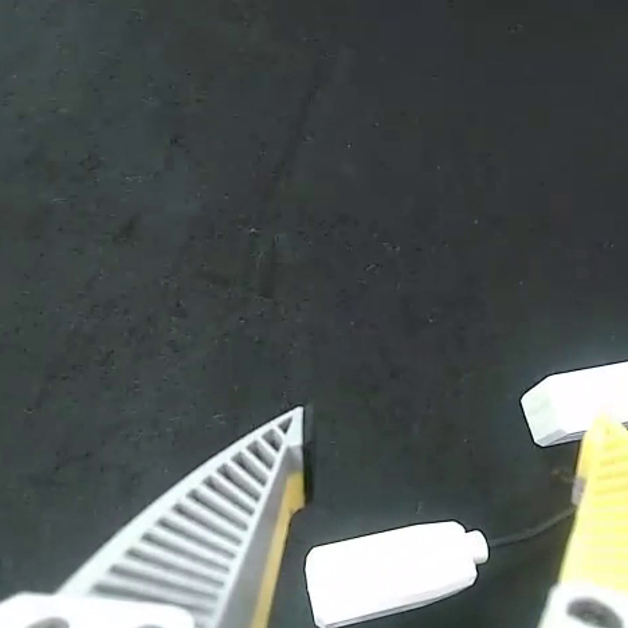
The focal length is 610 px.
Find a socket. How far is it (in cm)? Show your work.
Location: (396, 573)
Endpoints: (308, 591), (488, 548)
Apparent size = sqrt((488 - 308)^2 + (591 - 548)^2) = 185 px
True size: about 5.7 cm
Distance from the camera = focal length * true size / apparent size = 610 * 5.7 / 185 = 18.8 cm
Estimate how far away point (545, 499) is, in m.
0.216
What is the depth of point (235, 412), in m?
0.219
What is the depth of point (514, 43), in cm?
30.9
